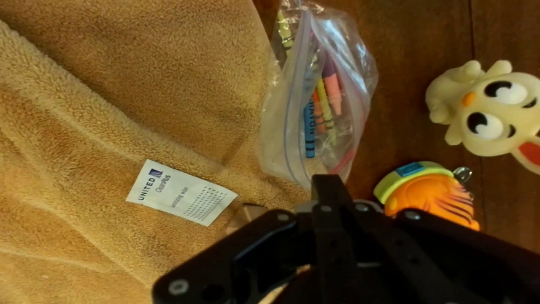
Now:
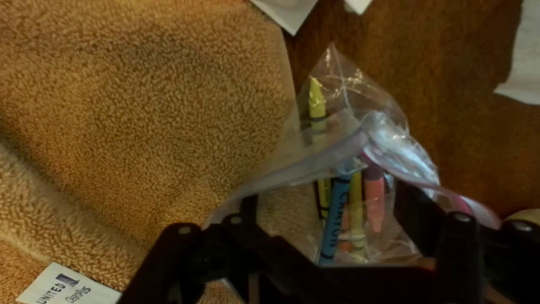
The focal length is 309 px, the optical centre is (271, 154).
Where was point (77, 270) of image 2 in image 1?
[161, 162]
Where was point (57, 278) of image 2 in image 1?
[149, 173]
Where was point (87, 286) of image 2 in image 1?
[168, 173]
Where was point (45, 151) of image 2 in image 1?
[122, 99]
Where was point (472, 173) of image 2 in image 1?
[397, 54]
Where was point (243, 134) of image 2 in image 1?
[237, 60]
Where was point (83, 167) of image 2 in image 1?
[147, 105]
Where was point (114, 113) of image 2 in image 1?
[158, 65]
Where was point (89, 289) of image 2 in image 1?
[169, 176]
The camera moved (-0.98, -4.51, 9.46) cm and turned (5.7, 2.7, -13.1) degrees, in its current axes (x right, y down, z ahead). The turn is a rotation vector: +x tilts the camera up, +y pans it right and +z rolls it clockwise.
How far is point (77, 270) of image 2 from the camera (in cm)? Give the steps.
Match in image 1: (161, 162)
Lens distortion: small
Without the rotation = (161, 162) rotated by (-5.7, -2.7, 13.1) degrees = (142, 166)
Parallax in y = 166 - 270 = -104 px
Pixels from centre = 166 - 154 = 12 px
Depth = (focal length * move down - pixels from centre * move ahead) / parallax = (309 * (-4.51) - 12 * 9.46) / (-104) = (-1393.59 - 113.52) / (-104) = -1507.11 / (-104) = 14.5 cm
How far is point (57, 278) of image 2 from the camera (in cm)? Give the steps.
Match in image 1: (149, 173)
Lens distortion: small
Without the rotation = (149, 173) rotated by (-5.7, -2.7, 13.1) degrees = (126, 174)
Parallax in y = 174 - 278 = -104 px
Pixels from centre = 174 - 154 = 20 px
Depth = (focal length * move down - pixels from centre * move ahead) / parallax = (309 * (-4.51) - 20 * 9.46) / (-104) = (-1393.59 - 189.2) / (-104) = -1582.79 / (-104) = 15.2 cm
